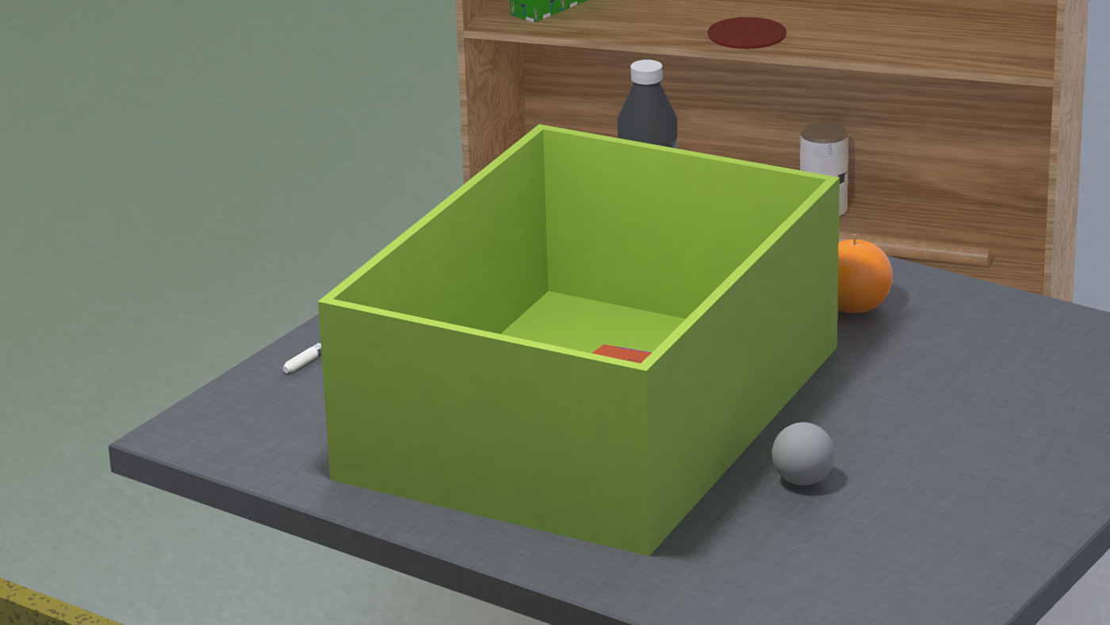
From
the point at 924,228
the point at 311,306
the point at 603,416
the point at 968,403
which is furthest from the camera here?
the point at 311,306

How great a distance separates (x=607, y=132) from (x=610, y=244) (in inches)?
60.60

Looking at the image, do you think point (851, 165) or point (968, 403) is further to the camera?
point (851, 165)

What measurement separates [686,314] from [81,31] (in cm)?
320.3

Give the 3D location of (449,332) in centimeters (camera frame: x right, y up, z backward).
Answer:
(-8.6, -1.6, -250.9)

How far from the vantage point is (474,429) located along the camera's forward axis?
2540 millimetres

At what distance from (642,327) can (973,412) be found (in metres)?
0.33

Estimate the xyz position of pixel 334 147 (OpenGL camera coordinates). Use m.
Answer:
(-0.381, 0.284, -5.346)

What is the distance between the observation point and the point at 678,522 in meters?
2.56

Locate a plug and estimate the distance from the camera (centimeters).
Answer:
(302, 358), 281.6 centimeters

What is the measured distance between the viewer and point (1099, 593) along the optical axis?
4.00 meters

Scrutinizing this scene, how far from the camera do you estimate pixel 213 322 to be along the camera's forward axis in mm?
4764

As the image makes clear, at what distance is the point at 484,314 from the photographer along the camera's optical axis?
2.83 m

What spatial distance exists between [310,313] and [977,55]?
4.136ft

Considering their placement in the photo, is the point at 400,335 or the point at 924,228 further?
the point at 924,228

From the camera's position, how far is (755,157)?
14.312ft

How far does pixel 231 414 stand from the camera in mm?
2745

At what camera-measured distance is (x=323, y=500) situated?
2.61m
